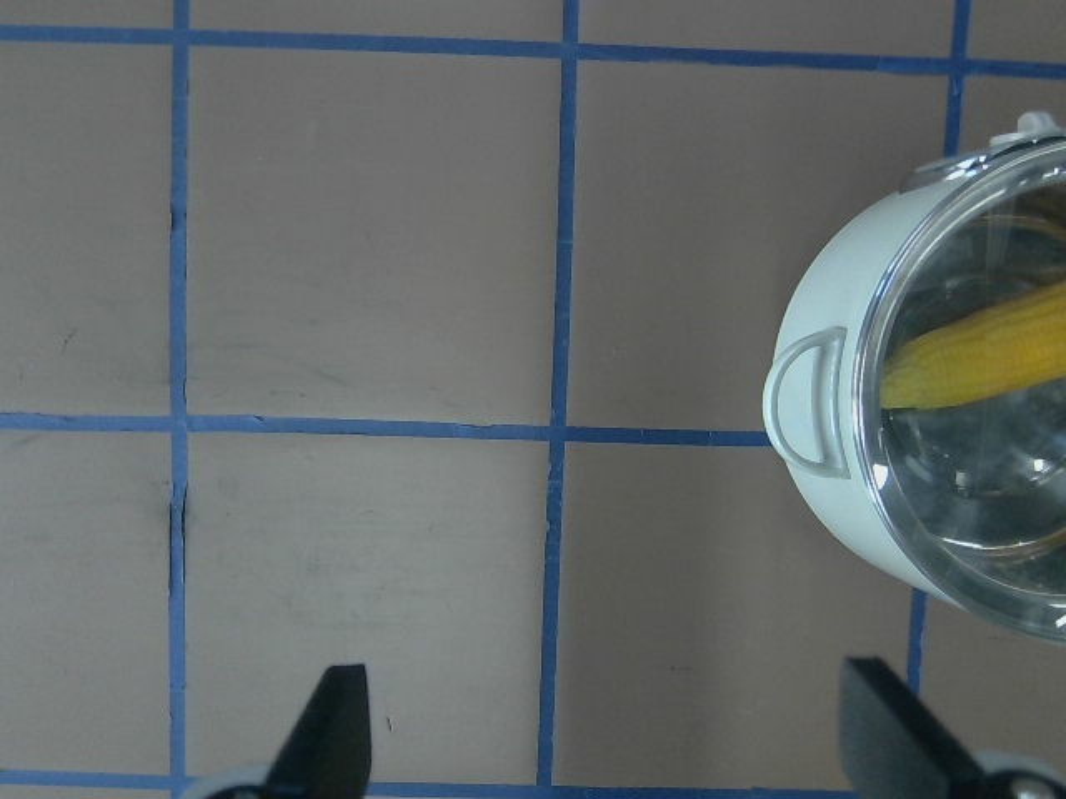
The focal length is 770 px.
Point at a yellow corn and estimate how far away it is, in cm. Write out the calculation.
Pixel: (1005, 348)
Edge pixels: (966, 317), (988, 396)
Size in the image = √((988 - 966)² + (396 - 317)²) = 82 px
True size ≈ 4.3 cm
Distance = focal length × true size / size in the image = 770 × 4.3 / 82 = 40.4 cm
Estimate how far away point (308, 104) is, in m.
0.477
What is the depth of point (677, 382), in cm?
49.2
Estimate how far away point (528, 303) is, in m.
0.487
